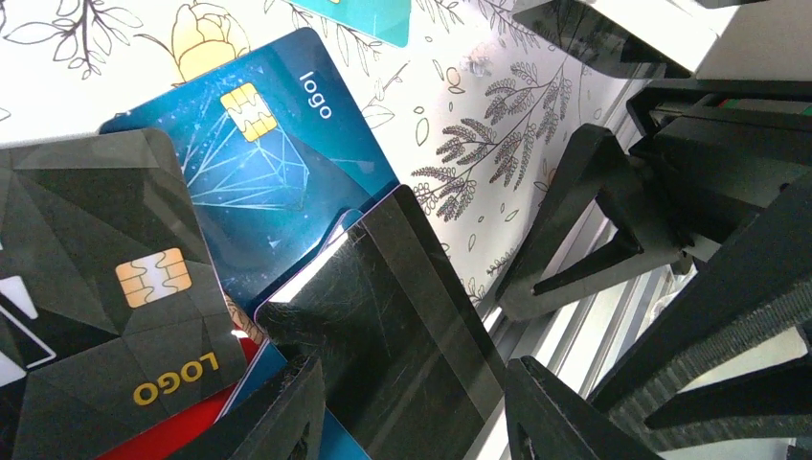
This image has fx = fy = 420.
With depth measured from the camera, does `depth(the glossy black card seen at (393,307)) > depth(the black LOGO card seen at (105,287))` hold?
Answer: Yes
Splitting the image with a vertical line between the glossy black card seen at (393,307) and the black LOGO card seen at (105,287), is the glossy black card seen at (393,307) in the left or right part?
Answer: Right
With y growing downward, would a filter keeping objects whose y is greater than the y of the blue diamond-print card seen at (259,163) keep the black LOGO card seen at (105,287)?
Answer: Yes
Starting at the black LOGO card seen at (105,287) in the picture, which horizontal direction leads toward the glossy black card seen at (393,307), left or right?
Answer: Right
